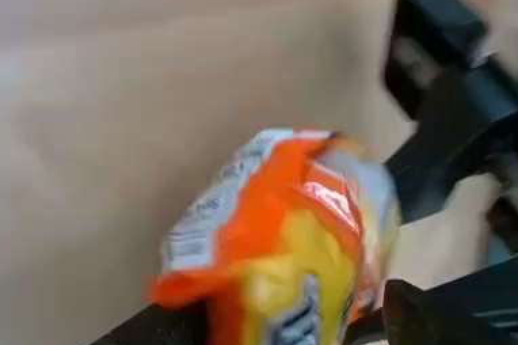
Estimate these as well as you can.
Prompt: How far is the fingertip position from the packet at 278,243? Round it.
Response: 0.02 m

